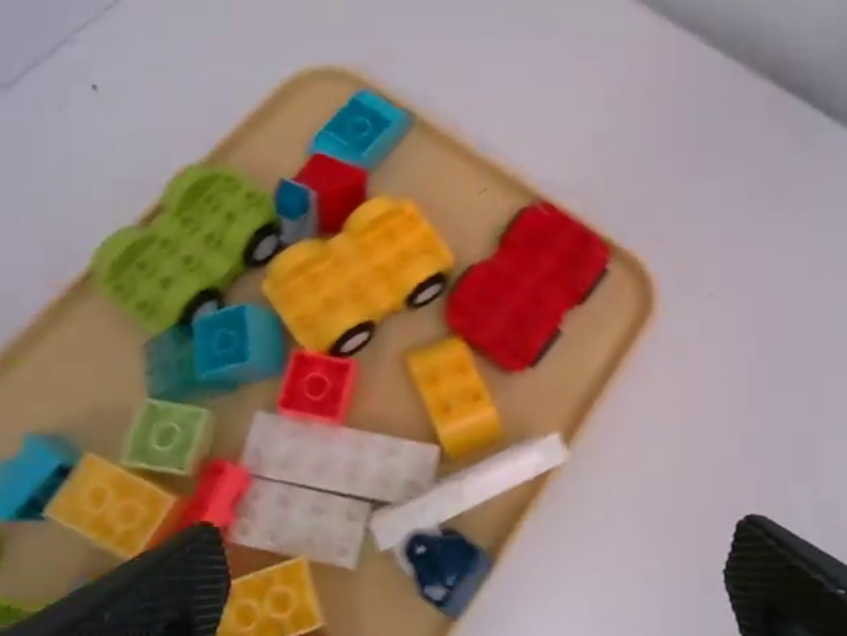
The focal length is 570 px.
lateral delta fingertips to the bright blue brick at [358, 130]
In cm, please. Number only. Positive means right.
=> -7.1
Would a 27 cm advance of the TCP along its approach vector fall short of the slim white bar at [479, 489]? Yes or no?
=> No
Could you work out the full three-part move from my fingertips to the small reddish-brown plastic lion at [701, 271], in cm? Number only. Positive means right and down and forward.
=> Small reddish-brown plastic lion not visible
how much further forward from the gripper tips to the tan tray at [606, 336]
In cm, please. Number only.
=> 23.0
